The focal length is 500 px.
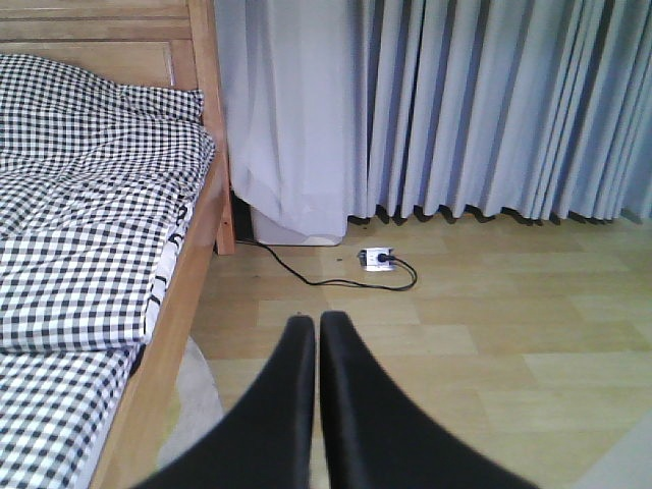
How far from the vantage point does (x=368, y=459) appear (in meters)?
0.064

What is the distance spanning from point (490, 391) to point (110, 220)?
0.993m

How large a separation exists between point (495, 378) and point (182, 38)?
1264mm

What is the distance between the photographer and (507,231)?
1969 millimetres

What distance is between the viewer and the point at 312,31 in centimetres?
154.8

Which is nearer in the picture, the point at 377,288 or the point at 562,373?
the point at 562,373

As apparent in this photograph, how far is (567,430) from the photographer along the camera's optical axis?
1.190m

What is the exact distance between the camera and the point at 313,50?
1.571 m

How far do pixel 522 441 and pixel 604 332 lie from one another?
519mm

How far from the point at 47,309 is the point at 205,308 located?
32.95 inches

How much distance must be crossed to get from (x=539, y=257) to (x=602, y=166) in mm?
428

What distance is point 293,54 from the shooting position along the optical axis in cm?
156.6

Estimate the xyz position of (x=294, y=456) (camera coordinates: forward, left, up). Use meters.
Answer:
(0.065, 0.003, -0.030)

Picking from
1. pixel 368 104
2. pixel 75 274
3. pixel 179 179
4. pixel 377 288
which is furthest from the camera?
pixel 368 104

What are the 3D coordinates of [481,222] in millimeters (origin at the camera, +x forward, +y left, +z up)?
(2033, -663, 6)

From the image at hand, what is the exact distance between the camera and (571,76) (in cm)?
171.9

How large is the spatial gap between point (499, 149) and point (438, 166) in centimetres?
22.5

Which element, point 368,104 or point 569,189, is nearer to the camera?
point 368,104

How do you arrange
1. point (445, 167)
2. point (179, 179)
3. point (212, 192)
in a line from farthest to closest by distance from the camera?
1. point (445, 167)
2. point (212, 192)
3. point (179, 179)

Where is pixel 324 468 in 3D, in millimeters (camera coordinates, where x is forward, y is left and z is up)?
(1101, -19, -527)

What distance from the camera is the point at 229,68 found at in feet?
5.245

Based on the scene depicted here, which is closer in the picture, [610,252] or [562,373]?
[562,373]

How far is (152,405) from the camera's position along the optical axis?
867 mm
